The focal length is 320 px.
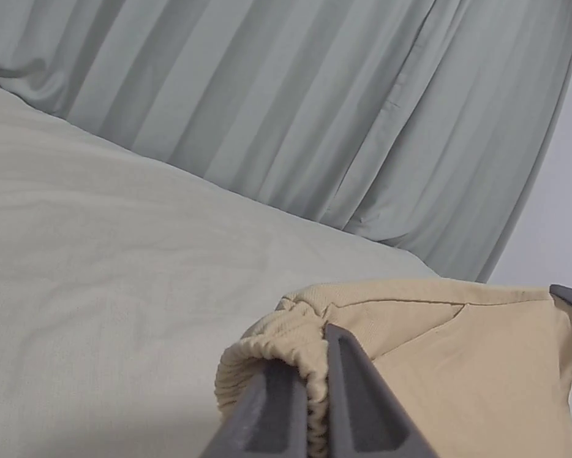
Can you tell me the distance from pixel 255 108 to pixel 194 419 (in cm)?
93.9

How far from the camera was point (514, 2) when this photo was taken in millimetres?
1139

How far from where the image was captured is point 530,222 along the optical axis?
1715mm

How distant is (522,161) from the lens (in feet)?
5.286

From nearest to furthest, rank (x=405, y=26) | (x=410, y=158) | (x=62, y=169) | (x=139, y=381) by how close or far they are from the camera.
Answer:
(x=139, y=381) → (x=62, y=169) → (x=405, y=26) → (x=410, y=158)

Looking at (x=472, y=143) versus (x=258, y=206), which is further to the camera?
(x=472, y=143)

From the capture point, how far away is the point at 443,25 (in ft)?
3.390

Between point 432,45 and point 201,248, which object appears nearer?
point 201,248

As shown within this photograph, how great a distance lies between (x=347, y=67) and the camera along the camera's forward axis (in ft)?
3.470

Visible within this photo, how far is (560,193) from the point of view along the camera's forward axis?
5.171ft

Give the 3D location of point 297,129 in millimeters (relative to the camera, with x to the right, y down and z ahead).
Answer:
(40, -352, 1089)

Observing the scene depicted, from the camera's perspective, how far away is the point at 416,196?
140.2cm

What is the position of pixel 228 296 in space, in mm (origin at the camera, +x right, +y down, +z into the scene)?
(-81, 97, 455)

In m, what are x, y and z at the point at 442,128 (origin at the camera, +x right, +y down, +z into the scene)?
(0.716, -0.440, 1.294)

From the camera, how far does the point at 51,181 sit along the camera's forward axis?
0.455 metres

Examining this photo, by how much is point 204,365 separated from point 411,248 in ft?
4.719

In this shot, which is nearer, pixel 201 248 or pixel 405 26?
pixel 201 248

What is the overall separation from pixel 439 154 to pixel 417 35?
0.554 m

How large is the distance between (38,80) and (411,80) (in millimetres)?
1307

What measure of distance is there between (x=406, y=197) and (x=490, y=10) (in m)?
1.022

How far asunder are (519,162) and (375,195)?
1075mm

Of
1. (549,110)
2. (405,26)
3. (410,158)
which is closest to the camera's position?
(405,26)

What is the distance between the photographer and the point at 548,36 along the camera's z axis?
1331 millimetres
